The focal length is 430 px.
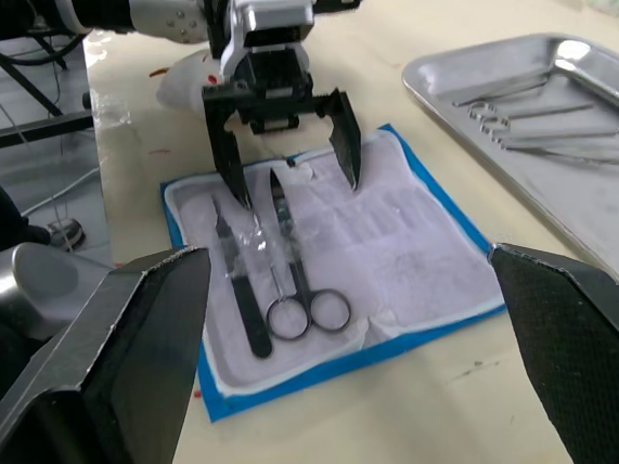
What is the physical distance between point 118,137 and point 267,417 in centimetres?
26.2

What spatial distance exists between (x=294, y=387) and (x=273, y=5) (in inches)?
8.13

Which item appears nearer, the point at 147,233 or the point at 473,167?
the point at 147,233

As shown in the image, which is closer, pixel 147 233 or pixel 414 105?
pixel 147 233

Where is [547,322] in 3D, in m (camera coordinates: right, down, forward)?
(0.044, 0.017, 0.078)

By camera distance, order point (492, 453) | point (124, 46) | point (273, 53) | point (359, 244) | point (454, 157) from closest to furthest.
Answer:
point (492, 453), point (359, 244), point (273, 53), point (454, 157), point (124, 46)

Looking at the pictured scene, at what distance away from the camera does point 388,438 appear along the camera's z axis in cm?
19.1

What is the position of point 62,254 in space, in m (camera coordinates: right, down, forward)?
(-0.257, 0.023, 0.437)

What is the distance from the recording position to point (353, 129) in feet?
0.97

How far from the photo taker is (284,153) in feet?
1.06

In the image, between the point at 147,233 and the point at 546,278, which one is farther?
the point at 147,233

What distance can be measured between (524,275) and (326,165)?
0.23m

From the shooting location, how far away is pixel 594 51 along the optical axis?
1.321ft

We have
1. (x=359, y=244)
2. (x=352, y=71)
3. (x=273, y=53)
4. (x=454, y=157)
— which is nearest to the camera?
(x=359, y=244)

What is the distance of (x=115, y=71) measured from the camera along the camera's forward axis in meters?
0.42

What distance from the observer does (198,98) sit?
332 millimetres

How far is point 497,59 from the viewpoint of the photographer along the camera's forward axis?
1.335ft

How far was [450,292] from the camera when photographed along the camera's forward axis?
234 mm

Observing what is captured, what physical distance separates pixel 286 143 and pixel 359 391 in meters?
0.20

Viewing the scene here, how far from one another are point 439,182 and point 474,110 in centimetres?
11.3

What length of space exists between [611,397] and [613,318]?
1.2cm

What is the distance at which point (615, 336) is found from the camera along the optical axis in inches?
2.45

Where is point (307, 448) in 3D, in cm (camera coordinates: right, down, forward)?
(-0.1, 9.6, 18.8)
